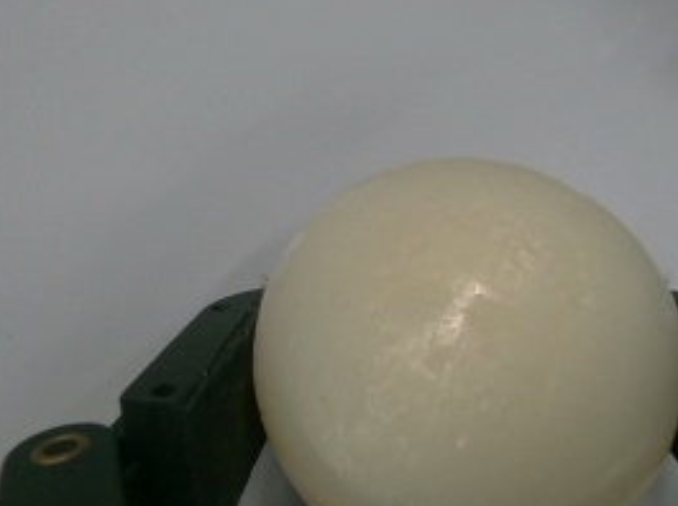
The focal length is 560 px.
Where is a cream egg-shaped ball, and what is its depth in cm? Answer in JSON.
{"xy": [472, 338], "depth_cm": 7.1}
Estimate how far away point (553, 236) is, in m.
0.078
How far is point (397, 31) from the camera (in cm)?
16.0
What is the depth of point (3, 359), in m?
0.113
